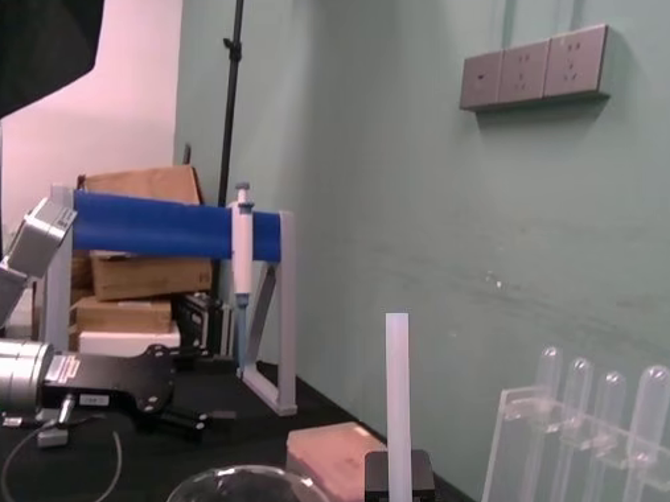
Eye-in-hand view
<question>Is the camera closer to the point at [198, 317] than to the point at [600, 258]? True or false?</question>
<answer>False.</answer>
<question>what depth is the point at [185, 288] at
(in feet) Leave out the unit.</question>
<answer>6.5</answer>
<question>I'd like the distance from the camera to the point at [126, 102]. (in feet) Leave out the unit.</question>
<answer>8.2</answer>
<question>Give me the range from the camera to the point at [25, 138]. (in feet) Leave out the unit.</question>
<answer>7.6</answer>
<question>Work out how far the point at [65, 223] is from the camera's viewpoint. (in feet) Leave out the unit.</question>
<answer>1.2</answer>
